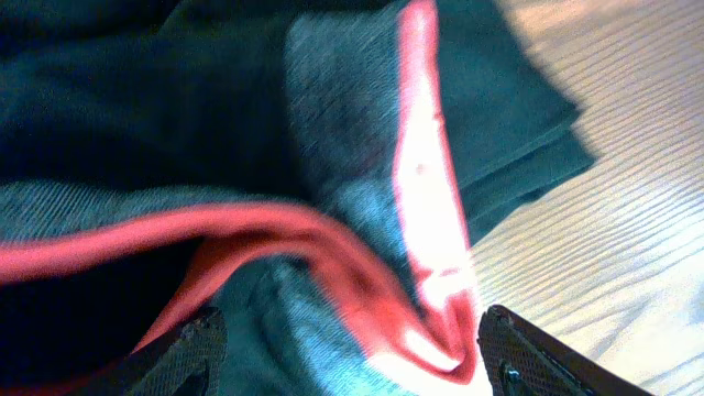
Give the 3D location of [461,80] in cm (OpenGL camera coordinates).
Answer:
(4.4, 4.9, -14.8)

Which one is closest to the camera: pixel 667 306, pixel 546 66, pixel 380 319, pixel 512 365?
pixel 512 365

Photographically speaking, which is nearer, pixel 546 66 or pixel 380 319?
pixel 380 319

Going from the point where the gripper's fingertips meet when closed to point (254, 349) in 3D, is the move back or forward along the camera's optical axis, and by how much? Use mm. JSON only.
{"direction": "forward", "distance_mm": 39}

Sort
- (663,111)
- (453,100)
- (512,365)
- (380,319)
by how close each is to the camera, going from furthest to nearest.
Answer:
(663,111)
(453,100)
(380,319)
(512,365)

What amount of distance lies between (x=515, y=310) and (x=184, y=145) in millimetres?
200

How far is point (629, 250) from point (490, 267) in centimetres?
10.2

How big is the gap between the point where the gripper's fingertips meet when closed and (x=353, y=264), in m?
0.017

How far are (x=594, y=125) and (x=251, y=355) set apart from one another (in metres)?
0.220

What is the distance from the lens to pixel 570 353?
0.066 meters

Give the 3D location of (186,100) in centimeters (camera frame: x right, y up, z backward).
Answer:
(-6.0, 3.5, -12.7)

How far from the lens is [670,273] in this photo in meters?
0.239

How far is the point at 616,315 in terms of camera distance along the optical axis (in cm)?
23.3

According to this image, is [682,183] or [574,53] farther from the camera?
[682,183]

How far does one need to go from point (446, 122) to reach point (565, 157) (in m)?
0.071

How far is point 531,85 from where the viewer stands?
0.158 m

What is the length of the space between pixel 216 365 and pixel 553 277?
0.201 meters

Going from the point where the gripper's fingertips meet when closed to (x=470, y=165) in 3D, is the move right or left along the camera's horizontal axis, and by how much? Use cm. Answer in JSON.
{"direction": "right", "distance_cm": 5.2}

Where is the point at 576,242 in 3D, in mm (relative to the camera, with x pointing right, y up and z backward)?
(136, -27, -217)

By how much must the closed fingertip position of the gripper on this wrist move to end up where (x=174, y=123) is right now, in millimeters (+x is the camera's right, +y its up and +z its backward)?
(-63, 60, -31)

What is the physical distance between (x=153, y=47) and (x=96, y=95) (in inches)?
0.97

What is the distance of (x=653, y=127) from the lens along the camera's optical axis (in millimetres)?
219

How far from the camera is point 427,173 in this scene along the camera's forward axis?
146 mm

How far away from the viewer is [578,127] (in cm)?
20.6

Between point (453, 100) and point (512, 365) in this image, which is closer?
point (512, 365)

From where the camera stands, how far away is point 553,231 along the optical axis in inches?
8.36

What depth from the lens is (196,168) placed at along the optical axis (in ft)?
0.425
